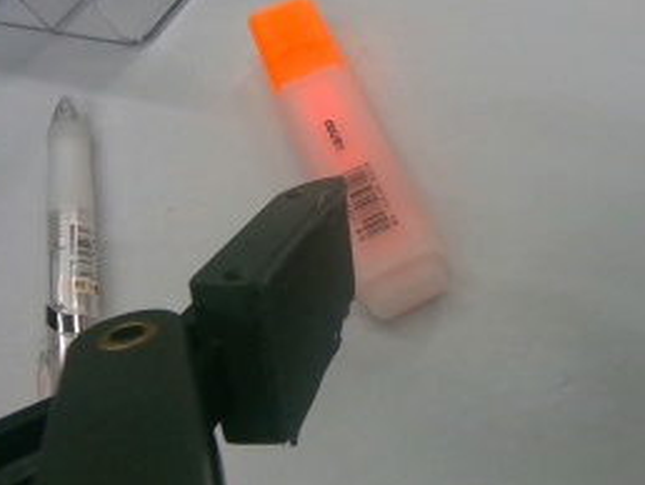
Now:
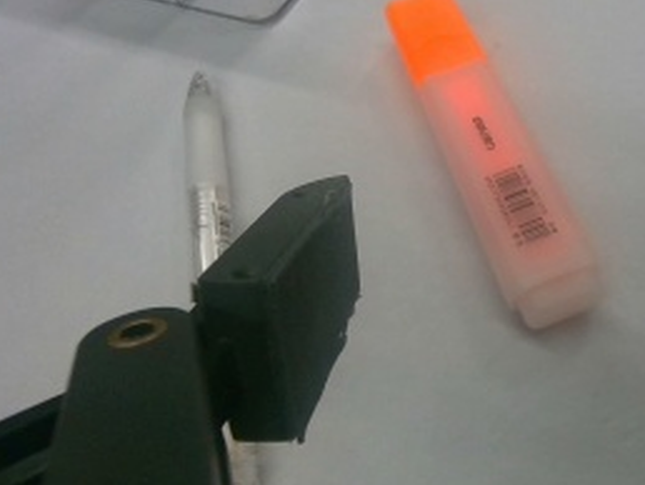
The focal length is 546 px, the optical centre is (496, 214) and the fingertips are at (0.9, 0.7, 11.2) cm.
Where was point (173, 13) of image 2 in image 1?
[46, 40]
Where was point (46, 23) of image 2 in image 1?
out of view
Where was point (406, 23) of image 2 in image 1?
[267, 34]
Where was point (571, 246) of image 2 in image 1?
[412, 237]
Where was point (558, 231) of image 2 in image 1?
[400, 223]
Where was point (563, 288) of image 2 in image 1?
[404, 278]
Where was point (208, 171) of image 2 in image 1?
[71, 193]
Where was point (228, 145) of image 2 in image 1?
[95, 167]
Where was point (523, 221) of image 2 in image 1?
[366, 216]
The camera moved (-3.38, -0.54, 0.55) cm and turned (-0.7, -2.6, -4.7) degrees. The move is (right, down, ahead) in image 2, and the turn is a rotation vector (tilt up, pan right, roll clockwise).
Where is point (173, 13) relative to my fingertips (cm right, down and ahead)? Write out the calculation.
Same point in image 1: (46, 40)
Lens distortion: small
With the camera's turn undone = (46, 40) rotated by (0.7, 2.6, 4.7) degrees = (100, 5)
Disparity in x = 100 - 173 = -73 px
Pixels from centre = 100 - 496 = -396 px
Depth = (focal length * move right - pixels from centre * move ahead) / disparity = (546 * (-3.38) - (-396) * 0.55) / (-73) = (-1845.48 - (-217.8)) / (-73) = -1627.68 / (-73) = 22.3 cm
Right of the camera = (x - centre x) * depth / focal length = (173 - 496) * 22.3 / 546 = -13.2 cm
Down from the camera = (y - centre y) * depth / focal length = (13 - 214) * 22.3 / 546 = -8.2 cm
From the fingertips = (right, down, depth) - fingertips = (-13.2, -8.2, 22.3) - (0.9, 0.7, 11.2) = (-14.1, -8.9, 11.1) cm
Between the fingers? no
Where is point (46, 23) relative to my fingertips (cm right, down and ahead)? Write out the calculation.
Same point in image 1: out of view, so can't triangulate
Depth ~ 21.9 cm
Right of the camera ~ -18.3 cm
Down from the camera ~ -7.8 cm
From the fingertips = (right, down, depth) - fingertips = (-18.3, -7.8, 21.9) - (0.9, 0.7, 11.2) = (-19.2, -8.5, 10.7) cm
Between the fingers? no
